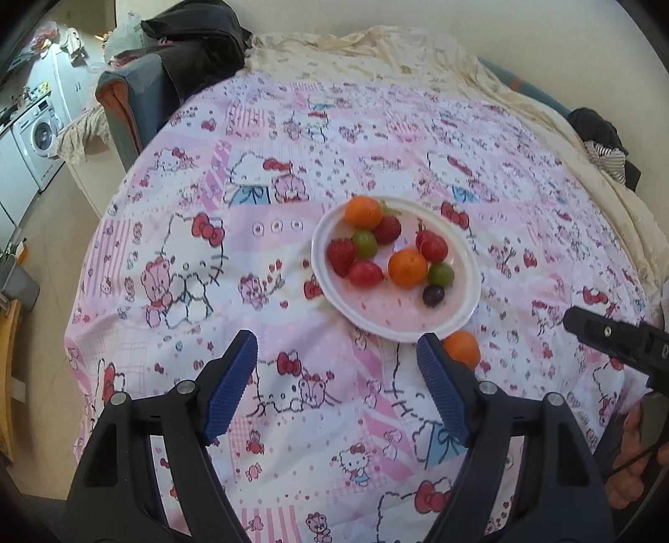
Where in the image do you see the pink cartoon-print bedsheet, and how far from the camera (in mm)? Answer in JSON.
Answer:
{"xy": [209, 258], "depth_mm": 244}

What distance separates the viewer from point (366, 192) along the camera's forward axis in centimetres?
33.8

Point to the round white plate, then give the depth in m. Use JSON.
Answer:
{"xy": [455, 322], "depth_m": 0.237}

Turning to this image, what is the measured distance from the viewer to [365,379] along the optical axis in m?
0.212

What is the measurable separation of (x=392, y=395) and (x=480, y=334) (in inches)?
4.92

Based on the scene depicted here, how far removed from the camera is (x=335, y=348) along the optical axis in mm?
221

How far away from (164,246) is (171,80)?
44.1cm

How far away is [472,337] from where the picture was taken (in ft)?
0.701

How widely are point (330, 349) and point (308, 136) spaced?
362 millimetres

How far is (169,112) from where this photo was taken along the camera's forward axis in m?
0.377

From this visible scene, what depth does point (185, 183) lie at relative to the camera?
0.280 m

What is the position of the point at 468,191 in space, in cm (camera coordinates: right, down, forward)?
(21.7, -12.5, 37.1)

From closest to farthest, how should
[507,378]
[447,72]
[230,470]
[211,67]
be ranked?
[230,470], [507,378], [211,67], [447,72]

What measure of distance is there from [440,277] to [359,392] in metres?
0.150

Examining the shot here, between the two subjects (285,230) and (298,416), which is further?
(285,230)

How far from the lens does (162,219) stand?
0.813 feet

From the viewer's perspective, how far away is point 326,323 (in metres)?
0.232

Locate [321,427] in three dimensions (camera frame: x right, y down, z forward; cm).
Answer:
(-1.2, 12.9, 18.0)

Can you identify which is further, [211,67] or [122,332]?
[211,67]
